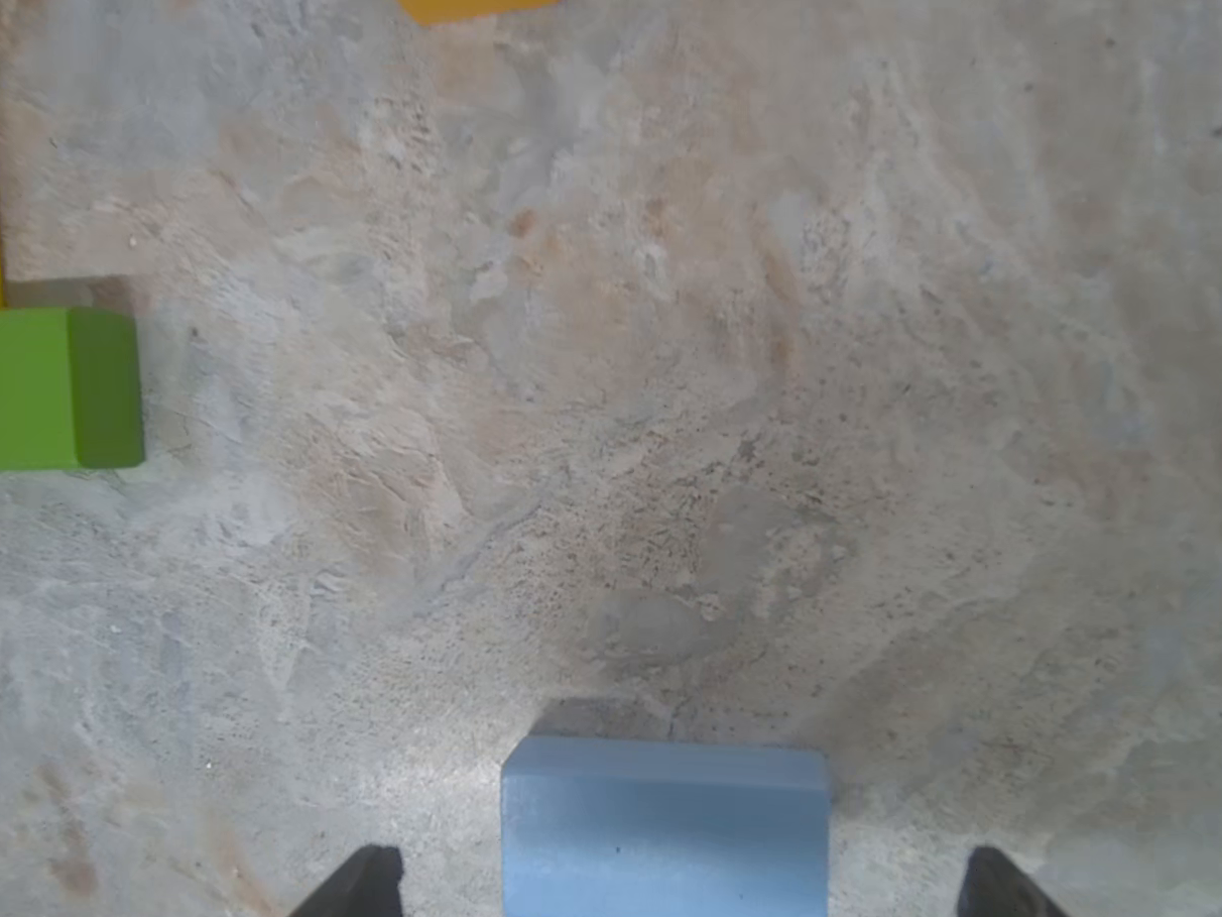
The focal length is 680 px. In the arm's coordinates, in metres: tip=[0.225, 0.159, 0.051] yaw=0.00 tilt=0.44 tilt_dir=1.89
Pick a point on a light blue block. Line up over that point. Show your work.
Light blue block: at (667, 839)
Where the gripper would land: (698, 790)
Offset right in the picture ≈ -0.006 m
Offset up in the picture ≈ -0.008 m
Picture right, in the arm's axes = (cos(yaw), sin(yaw)) = (cos(0.00), sin(0.00)) = (1.000, 0.000)
Picture up, in the arm's axes = (-sin(yaw), cos(yaw)) = (0.000, 1.000)
Move = offset right × picture right + offset up × picture up = -0.006 × (1.000, 0.000) + (-0.008) × (0.000, 1.000) = (-0.006, -0.008) m
Target = tip + move = (0.225, 0.159) + (-0.006, -0.008) = (0.219, 0.151) m
Length of the move = √((-0.006)² + (-0.008)²) = 0.010 m
Already lined up (within 0.02 m)? 0.010 < 0.02, so yes
